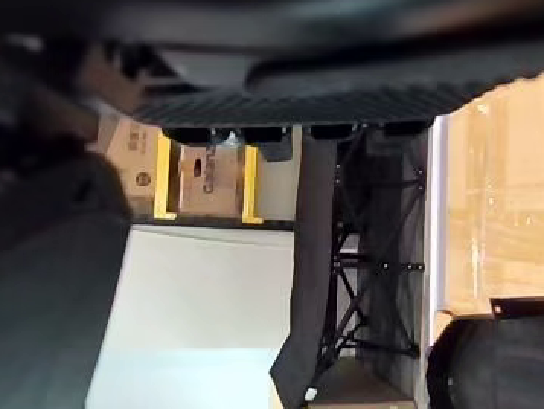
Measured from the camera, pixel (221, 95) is 7 centimeters away.
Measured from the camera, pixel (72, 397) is 7 centimeters away.
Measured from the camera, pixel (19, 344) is 6 centimeters away.
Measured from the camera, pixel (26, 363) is 6 centimeters away.
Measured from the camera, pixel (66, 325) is 7 centimeters away.
